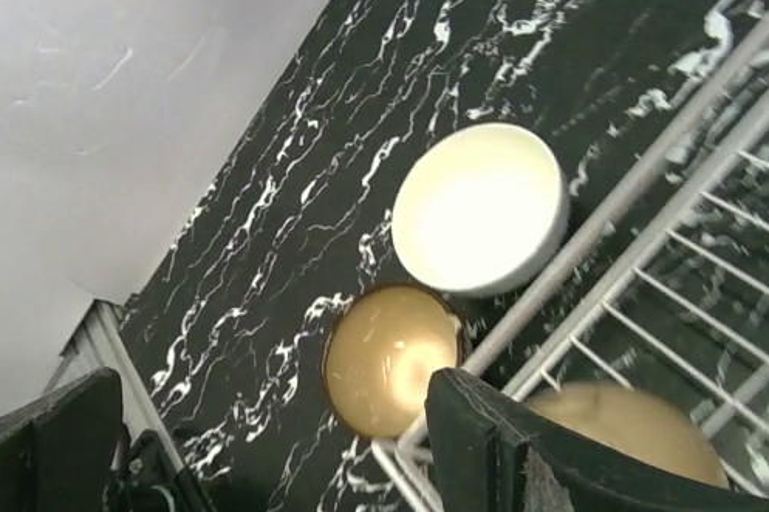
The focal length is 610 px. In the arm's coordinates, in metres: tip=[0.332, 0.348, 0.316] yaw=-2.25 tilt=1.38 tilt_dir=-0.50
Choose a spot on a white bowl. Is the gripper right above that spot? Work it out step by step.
White bowl: pixel (480, 212)
Spot straight below the gripper: (612, 497)
Error right in the image ≈ -0.028 m
Error up in the image ≈ 0.177 m
Image right, in the arm's axes = (cos(yaw), sin(yaw)) = (cos(-2.25), sin(-2.25)) = (-0.628, -0.778)
Image up, in the arm's axes = (-sin(yaw), cos(yaw)) = (0.778, -0.628)
Move = error right × image right + error up × image up = -0.028 × (-0.628, -0.778) + 0.177 × (0.778, -0.628) = (0.155, -0.089) m
Target = tip + move = (0.332, 0.348) + (0.155, -0.089) = (0.487, 0.259) m
Distance to move = √(0.155² + (-0.089)²) = 0.179 m
Lined up (within 0.02 m)? 0.179 ≥ 0.02, so no
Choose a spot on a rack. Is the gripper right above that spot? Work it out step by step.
Rack: pixel (689, 320)
Spot straight below the gripper: (612, 497)
Error right in the image ≈ 0.063 m
Error up in the image ≈ 0.094 m
Image right, in the arm's axes = (cos(yaw), sin(yaw)) = (cos(-2.25), sin(-2.25)) = (-0.628, -0.778)
Image up, in the arm's axes = (-sin(yaw), cos(yaw)) = (0.778, -0.628)
Move = error right × image right + error up × image up = 0.063 × (-0.628, -0.778) + 0.094 × (0.778, -0.628) = (0.034, -0.108) m
Target = tip + move = (0.332, 0.348) + (0.034, -0.108) = (0.366, 0.240) m
Distance to move = √(0.034² + (-0.108)²) = 0.113 m
Lined up (within 0.02 m)? 0.113 ≥ 0.02, so no
